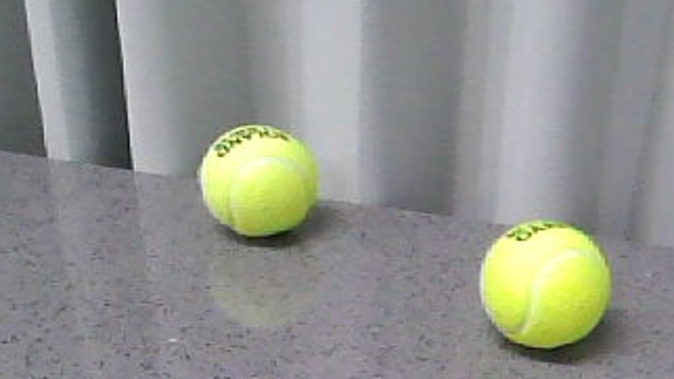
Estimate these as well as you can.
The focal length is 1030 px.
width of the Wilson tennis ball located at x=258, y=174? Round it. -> Approx. 7 cm
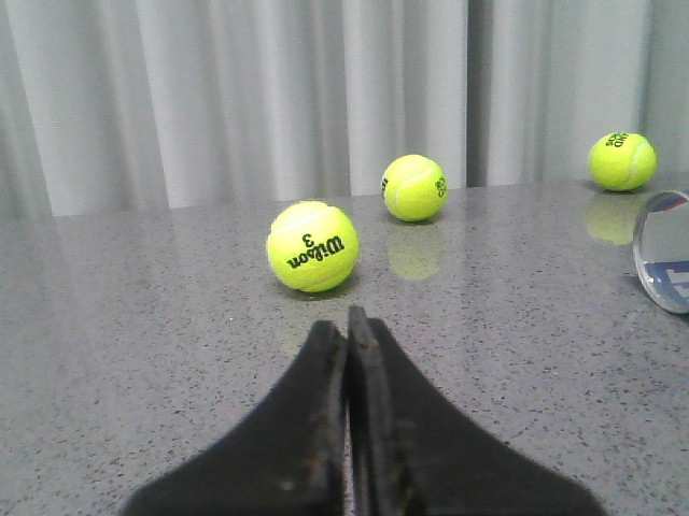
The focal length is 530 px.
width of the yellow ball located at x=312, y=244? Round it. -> Approx. 7 cm
